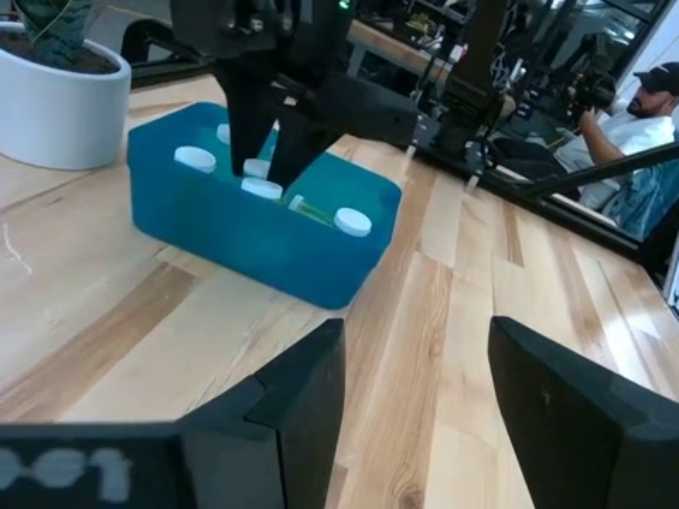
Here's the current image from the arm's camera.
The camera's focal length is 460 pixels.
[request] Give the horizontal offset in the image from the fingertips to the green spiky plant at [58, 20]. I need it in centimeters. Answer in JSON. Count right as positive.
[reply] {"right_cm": -23.0}
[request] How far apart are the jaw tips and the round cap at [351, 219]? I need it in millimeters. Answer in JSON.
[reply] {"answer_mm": 229}
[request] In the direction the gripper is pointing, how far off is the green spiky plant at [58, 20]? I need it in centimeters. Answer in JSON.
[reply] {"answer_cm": 24.6}
